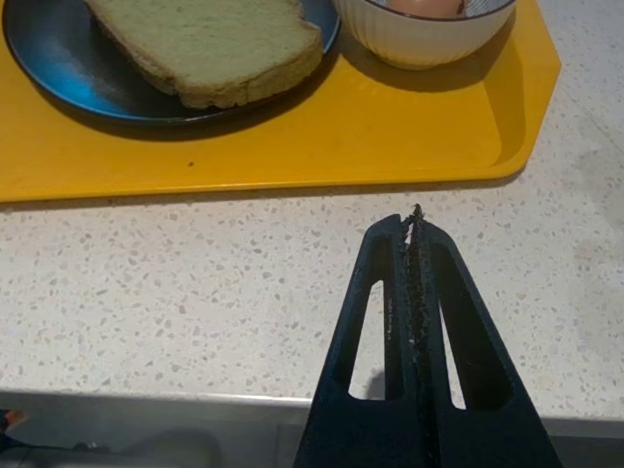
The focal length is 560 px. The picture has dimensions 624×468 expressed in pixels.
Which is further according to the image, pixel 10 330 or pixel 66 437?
pixel 66 437

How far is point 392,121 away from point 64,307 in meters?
0.209

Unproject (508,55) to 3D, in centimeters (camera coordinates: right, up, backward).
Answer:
(12.2, 11.1, -34.4)

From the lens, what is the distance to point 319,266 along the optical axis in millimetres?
292

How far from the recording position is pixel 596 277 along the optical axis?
289 millimetres

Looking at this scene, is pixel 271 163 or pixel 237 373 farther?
pixel 271 163

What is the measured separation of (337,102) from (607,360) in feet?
0.695

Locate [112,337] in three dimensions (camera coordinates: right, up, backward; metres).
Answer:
(-0.095, -0.050, -0.271)

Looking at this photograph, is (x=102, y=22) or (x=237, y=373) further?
(x=102, y=22)

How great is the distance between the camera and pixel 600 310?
280mm

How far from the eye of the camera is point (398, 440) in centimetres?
7.7

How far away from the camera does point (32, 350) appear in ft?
0.879

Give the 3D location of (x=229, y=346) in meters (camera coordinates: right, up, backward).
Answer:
(-0.039, -0.054, -0.269)

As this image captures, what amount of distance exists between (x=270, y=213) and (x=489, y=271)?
122 millimetres

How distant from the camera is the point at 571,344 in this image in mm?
270

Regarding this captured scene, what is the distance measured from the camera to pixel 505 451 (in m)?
0.073

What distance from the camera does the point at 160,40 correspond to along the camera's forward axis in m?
0.316

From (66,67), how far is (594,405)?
33.5 centimetres

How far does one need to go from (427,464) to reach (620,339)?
24.4 cm

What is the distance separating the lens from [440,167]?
0.326m

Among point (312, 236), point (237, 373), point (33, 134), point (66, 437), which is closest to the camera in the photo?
point (237, 373)

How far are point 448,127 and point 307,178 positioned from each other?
0.097 metres

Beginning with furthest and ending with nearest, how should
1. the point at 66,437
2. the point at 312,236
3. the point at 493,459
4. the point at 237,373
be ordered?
1. the point at 66,437
2. the point at 312,236
3. the point at 237,373
4. the point at 493,459
